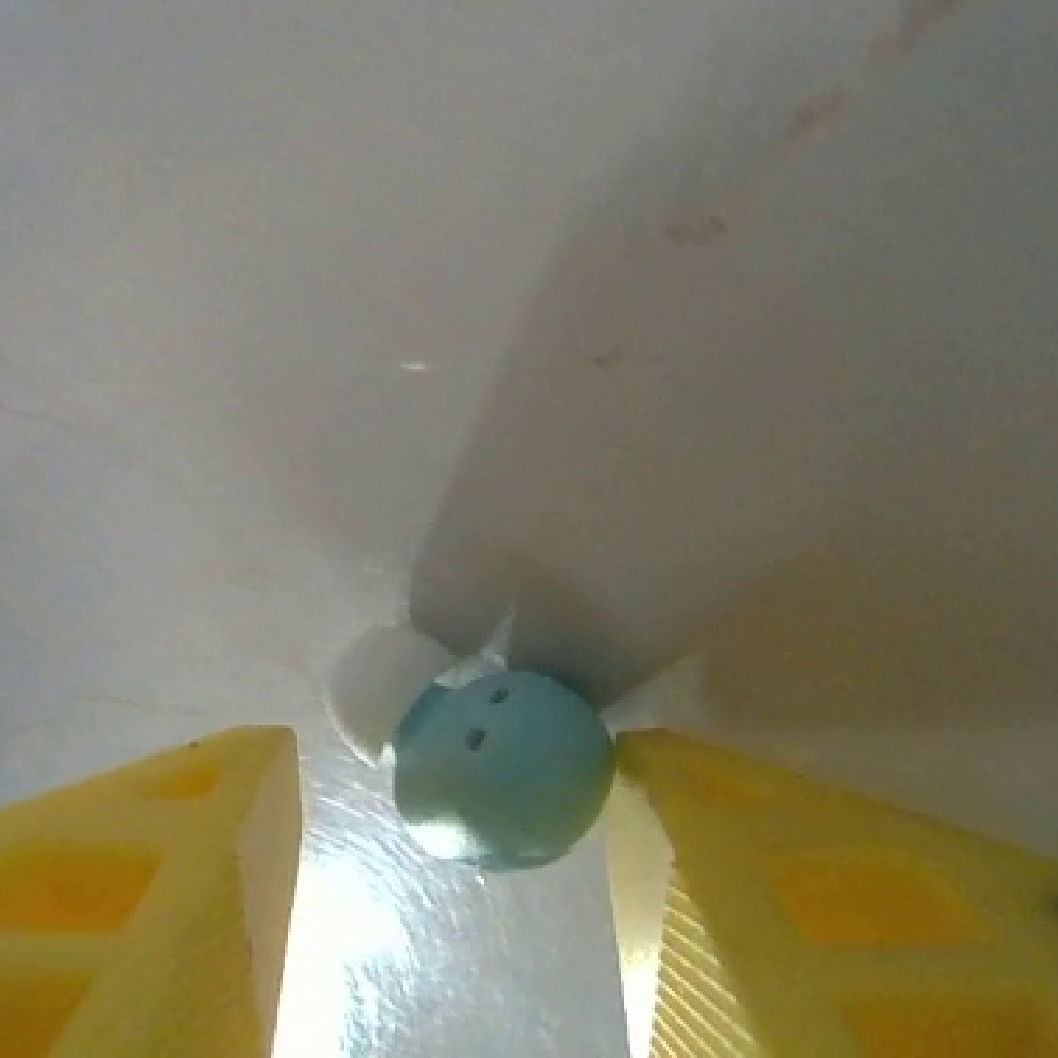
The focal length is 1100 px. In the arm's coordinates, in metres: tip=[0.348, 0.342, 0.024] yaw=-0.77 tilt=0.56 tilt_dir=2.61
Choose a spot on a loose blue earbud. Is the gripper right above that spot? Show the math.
Loose blue earbud: pixel (502, 768)
Spot straight below the gripper: (455, 779)
Gap right in the image: about 0.006 m
Gap up in the image: about 0.008 m
Image right, in the arm's axes = (cos(yaw), sin(yaw)) = (cos(-0.77), sin(-0.77)) = (0.718, -0.696)
Image up, in the arm's axes = (-sin(yaw), cos(yaw)) = (0.696, 0.718)
Move = gap right * image right + gap up * image up = 0.006 * (0.718, -0.696) + 0.008 * (0.696, 0.718) = (0.010, 0.002) m
Goal = tip + move = (0.348, 0.342) + (0.010, 0.002) = (0.358, 0.344) m
Distance to move = sqrt(0.010^2 + 0.002^2) = 0.010 m
Lined up (within 0.02 m)? 0.010 < 0.02, so yes
